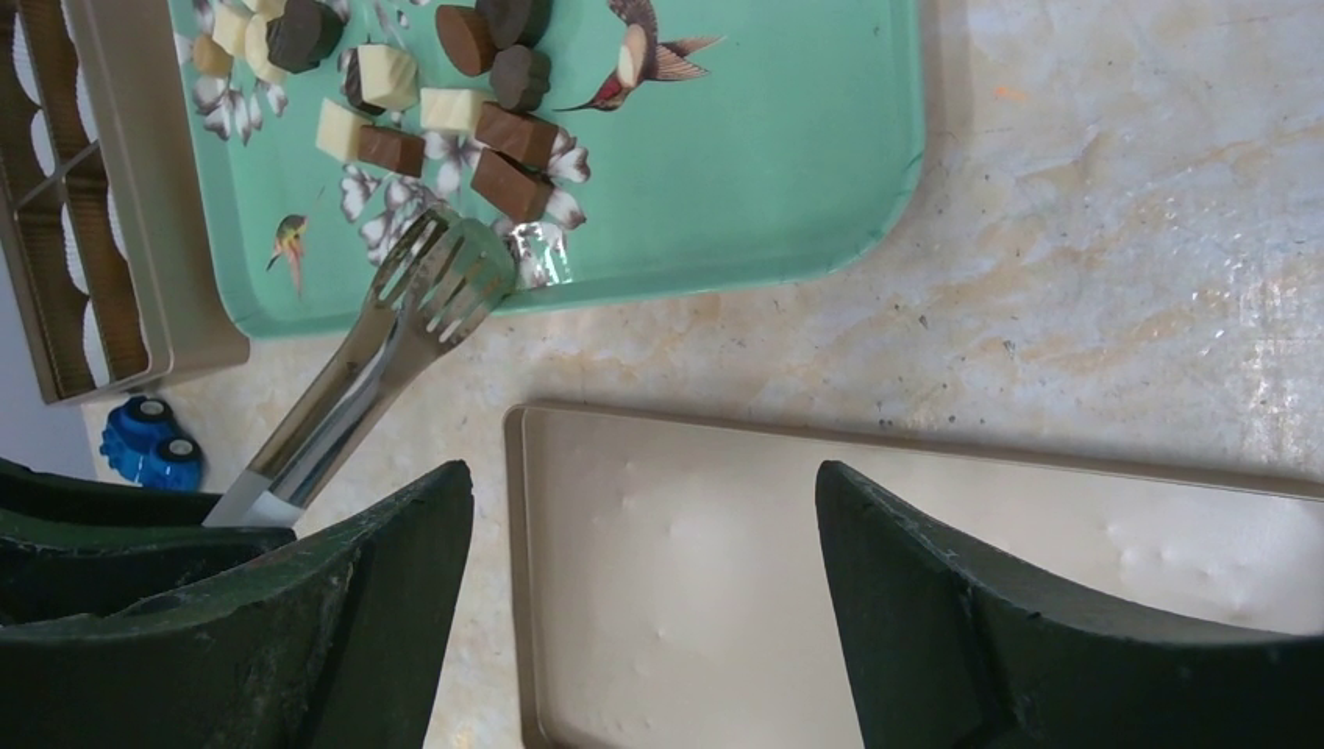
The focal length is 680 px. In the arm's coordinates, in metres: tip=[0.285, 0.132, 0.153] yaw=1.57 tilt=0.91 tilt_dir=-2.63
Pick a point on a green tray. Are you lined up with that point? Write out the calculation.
Green tray: pixel (742, 188)
Where the gripper would land if lowered straight down: (833, 399)
Gap right in the picture ≈ -0.037 m
Gap up in the picture ≈ 0.083 m
Picture right, in the arm's axes = (cos(yaw), sin(yaw)) = (cos(1.57), sin(1.57)) = (0.001, 1.000)
Picture up, in the arm's axes = (-sin(yaw), cos(yaw)) = (-1.000, 0.001)
Move = gap right · picture right + gap up · picture up = -0.037 · (0.001, 1.000) + 0.083 · (-1.000, 0.001) = (-0.083, -0.037) m
Target = tip + move = (0.285, 0.132) + (-0.083, -0.037) = (0.202, 0.095) m
Distance to move = √((-0.083)² + (-0.037)²) = 0.091 m
Lined up (within 0.02 m)? 0.091 ≥ 0.02, so no
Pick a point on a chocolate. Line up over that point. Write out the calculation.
Chocolate: pixel (517, 191)
Where the gripper would land if lowered straight down: (833, 399)
Gap right in the picture ≈ -0.140 m
Gap up in the picture ≈ 0.087 m
Picture right, in the arm's axes = (cos(yaw), sin(yaw)) = (cos(1.57), sin(1.57)) = (0.001, 1.000)
Picture up, in the arm's axes = (-sin(yaw), cos(yaw)) = (-1.000, 0.001)
Move = gap right · picture right + gap up · picture up = -0.140 · (0.001, 1.000) + 0.087 · (-1.000, 0.001) = (-0.087, -0.140) m
Target = tip + move = (0.285, 0.132) + (-0.087, -0.140) = (0.198, -0.008) m
Distance to move = √((-0.087)² + (-0.140)²) = 0.165 m
Lined up before the move (within 0.02 m)? 0.165 ≥ 0.02, so no
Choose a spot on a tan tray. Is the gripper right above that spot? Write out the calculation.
Tan tray: pixel (678, 648)
Where the gripper would land if lowered straight down: (833, 399)
Gap right in the picture ≈ -0.071 m
Gap up in the picture ≈ -0.127 m
Picture right, in the arm's axes = (cos(yaw), sin(yaw)) = (cos(1.57), sin(1.57)) = (0.001, 1.000)
Picture up, in the arm's axes = (-sin(yaw), cos(yaw)) = (-1.000, 0.001)
Move = gap right · picture right + gap up · picture up = -0.071 · (0.001, 1.000) + (-0.127) · (-1.000, 0.001) = (0.127, -0.071) m
Target = tip + move = (0.285, 0.132) + (0.127, -0.071) = (0.412, 0.061) m
Distance to move = √(0.127² + (-0.071)²) = 0.145 m
Lined up (within 0.02 m)? 0.145 ≥ 0.02, so no
